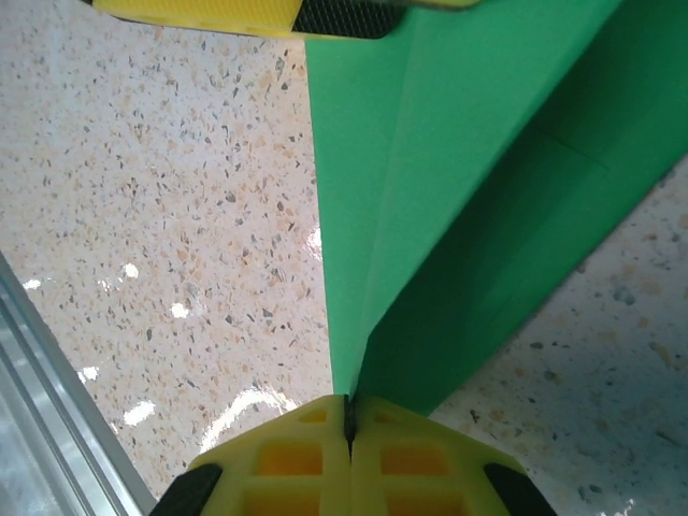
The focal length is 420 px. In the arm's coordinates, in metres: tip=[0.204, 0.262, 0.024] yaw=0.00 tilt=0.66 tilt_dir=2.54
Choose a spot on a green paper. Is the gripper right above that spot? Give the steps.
Green paper: at (449, 284)
Where the gripper would land: (389, 390)
Offset right in the picture ≈ 0.018 m
Offset up in the picture ≈ 0.030 m
Picture right, in the arm's axes = (cos(yaw), sin(yaw)) = (cos(0.00), sin(0.00)) = (1.000, 0.000)
Picture up, in the arm's axes = (-sin(yaw), cos(yaw)) = (0.000, 1.000)
Move = offset right × picture right + offset up × picture up = 0.018 × (1.000, 0.000) + 0.030 × (0.000, 1.000) = (0.018, 0.030) m
New position = tip + move = (0.204, 0.262) + (0.018, 0.030) = (0.222, 0.292) m
Length of the move = √(0.018² + 0.030²) = 0.035 m
Lined up (within 0.02 m)? 0.035 ≥ 0.02, so no
